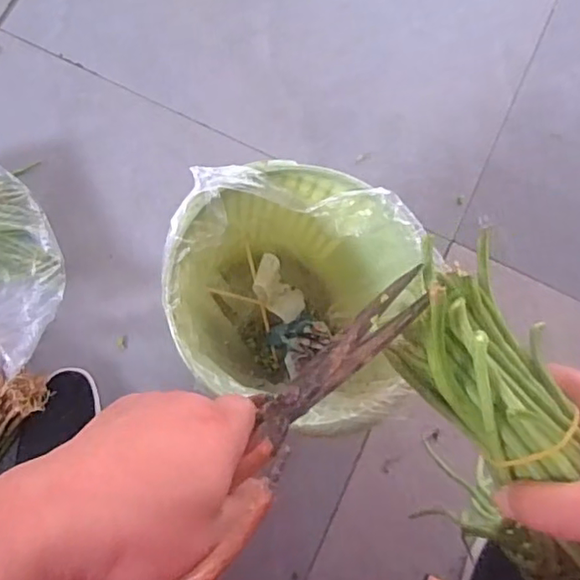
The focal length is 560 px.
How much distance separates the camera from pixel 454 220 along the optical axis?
855 mm

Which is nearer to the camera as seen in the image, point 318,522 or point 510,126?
point 318,522

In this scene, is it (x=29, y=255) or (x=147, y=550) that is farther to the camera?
(x=29, y=255)

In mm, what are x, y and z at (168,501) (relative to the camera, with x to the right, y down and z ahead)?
(-56, 92, 249)

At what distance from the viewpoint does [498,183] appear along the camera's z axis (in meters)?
0.878

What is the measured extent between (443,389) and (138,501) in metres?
0.176

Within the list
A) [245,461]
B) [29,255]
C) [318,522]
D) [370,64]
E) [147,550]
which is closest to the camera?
[147,550]

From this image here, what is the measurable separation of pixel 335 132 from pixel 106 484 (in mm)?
691

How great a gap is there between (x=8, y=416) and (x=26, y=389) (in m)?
0.040

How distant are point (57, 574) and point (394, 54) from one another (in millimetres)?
853

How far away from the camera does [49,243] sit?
0.716 m

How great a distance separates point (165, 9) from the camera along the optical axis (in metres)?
0.808

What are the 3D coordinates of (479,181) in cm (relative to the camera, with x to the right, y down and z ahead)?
(26.9, -16.7, 87.8)

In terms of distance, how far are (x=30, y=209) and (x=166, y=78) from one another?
28.7 centimetres

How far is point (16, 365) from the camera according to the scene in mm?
601

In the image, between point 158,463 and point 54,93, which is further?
point 54,93

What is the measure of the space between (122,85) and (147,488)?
0.703 metres

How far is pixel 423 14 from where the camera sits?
0.910m

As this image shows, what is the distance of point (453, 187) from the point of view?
0.868 metres

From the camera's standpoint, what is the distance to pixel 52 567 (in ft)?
0.730

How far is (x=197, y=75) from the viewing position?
803 mm

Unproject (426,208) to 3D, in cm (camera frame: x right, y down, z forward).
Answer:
(18.7, -12.4, 85.0)

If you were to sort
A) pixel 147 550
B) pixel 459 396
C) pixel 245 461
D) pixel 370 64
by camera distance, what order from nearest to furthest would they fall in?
pixel 147 550, pixel 245 461, pixel 459 396, pixel 370 64
